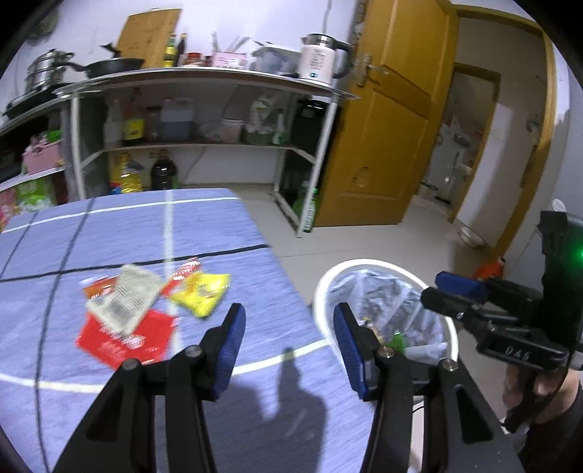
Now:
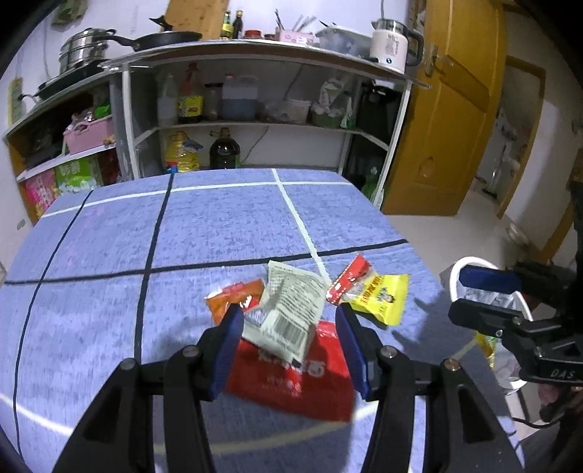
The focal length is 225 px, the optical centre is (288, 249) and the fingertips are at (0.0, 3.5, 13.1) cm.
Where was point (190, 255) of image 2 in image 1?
[85, 262]
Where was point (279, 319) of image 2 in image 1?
[112, 303]
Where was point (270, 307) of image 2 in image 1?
[110, 295]
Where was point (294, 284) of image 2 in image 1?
[129, 279]
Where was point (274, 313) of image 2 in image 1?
[110, 299]
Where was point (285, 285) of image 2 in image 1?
[121, 279]
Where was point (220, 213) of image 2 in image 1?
[114, 230]
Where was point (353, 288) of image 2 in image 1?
[181, 285]
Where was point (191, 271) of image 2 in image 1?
[84, 272]
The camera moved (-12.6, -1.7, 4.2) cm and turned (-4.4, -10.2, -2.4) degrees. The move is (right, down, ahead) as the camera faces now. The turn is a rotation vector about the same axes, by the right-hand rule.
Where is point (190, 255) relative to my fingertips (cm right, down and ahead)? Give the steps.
Match in image 1: (85, 262)
Lens distortion: too large to triangulate
Depth ≈ 20.1 cm
Right of the camera ≈ -9.5 cm
Down from the camera ≈ 0.6 cm
From the fingertips = (right, down, depth) − fingertips = (-9.5, 0.6, 20.1) − (0.0, 3.5, 13.1) = (-9.5, -2.9, 7.0) cm
Between the fingers? no
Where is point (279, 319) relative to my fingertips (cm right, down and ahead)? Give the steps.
Match in image 1: (112, 303)
Lens distortion: too large to triangulate
Depth ≈ 14.2 cm
Right of the camera ≈ -0.6 cm
Down from the camera ≈ 4.6 cm
From the fingertips = (right, down, depth) − fingertips = (-0.6, 4.6, 14.2) − (0.0, 3.5, 13.1) = (-0.6, 1.1, 1.1) cm
Between the fingers? maybe
